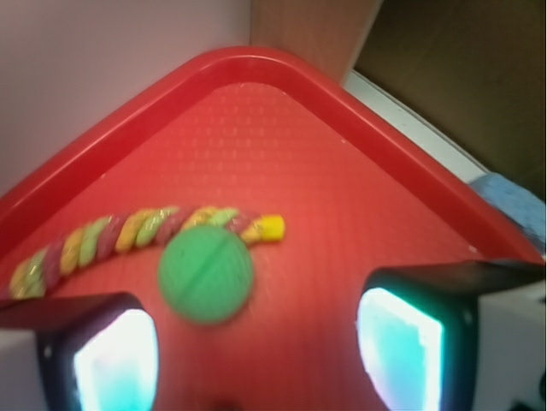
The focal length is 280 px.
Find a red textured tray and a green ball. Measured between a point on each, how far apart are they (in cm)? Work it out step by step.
Red textured tray: pixel (244, 128), depth ≈ 17.3 cm
Green ball: pixel (206, 276), depth ≈ 10.9 cm
Gap in the image plane ≈ 7.6 cm
Depth gap = 17.3 - 10.9 = 6.4 cm
Distance = √(gap in the image plane² + depth gap²) = √(7.6² + 6.4²) = 9.9 cm
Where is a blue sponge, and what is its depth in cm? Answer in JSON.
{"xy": [514, 200], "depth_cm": 15.6}
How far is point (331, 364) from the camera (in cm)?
13.2
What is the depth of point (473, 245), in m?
0.157
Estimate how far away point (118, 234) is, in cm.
14.1
